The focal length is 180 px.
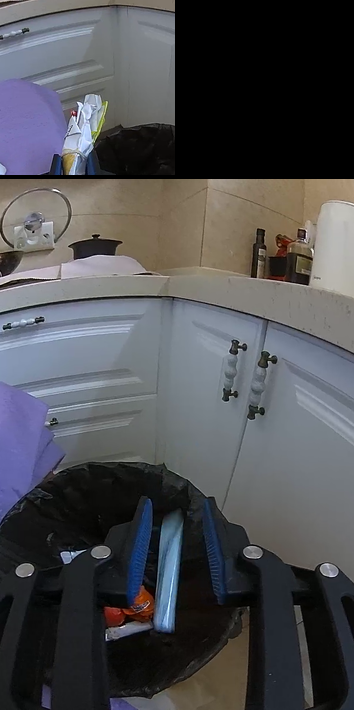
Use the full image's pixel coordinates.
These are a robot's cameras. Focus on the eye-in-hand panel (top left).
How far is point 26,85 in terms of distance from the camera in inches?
14.28

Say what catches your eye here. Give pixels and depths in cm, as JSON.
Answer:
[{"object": "purple table", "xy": [0, 123], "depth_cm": 24.8}, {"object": "beige counter", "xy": [161, 1], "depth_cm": 44.5}, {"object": "black-lined trash bin", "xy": [158, 161], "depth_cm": 31.1}]

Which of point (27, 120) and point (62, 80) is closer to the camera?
point (27, 120)

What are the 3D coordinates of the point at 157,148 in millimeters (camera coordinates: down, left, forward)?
(111, -135, 312)

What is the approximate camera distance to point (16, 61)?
24.58 inches

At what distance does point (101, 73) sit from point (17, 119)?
57.5 cm

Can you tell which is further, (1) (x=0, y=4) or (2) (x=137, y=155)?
(1) (x=0, y=4)

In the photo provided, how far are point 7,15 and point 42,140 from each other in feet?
1.61

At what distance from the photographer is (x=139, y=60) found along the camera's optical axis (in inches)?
26.48

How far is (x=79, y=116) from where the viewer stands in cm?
13.7

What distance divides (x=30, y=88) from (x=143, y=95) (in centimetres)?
49.1

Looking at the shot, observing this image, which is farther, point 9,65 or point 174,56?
point 9,65

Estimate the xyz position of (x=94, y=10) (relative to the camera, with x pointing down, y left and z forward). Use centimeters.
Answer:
(-29.6, -3.2, 65.8)

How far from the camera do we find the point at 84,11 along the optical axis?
64.5cm

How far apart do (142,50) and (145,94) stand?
17.3cm

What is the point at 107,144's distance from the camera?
0.30 metres

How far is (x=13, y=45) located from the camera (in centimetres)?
59.7

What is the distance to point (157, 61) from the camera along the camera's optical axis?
57.7 cm
